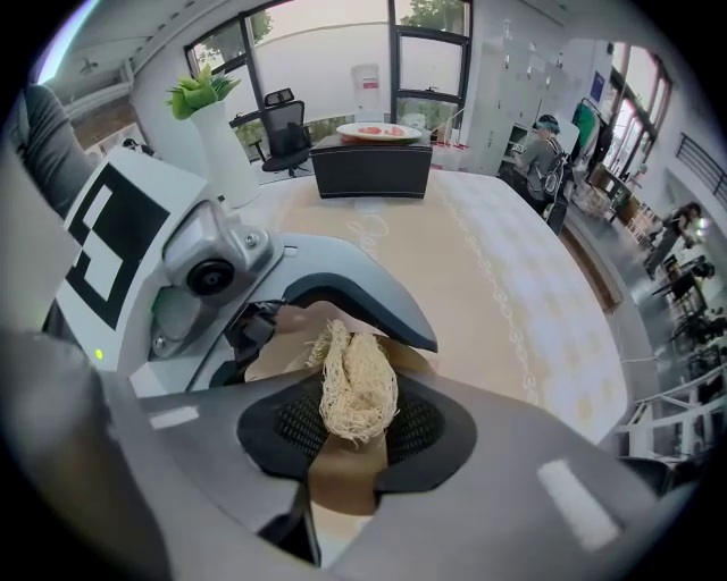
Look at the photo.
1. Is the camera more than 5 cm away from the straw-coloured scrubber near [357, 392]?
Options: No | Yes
Yes
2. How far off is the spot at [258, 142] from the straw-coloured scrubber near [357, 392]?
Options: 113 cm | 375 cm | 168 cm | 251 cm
251 cm
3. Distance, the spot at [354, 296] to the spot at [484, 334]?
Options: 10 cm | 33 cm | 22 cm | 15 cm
15 cm
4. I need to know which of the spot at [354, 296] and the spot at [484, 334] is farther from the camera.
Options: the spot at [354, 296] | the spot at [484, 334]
the spot at [484, 334]
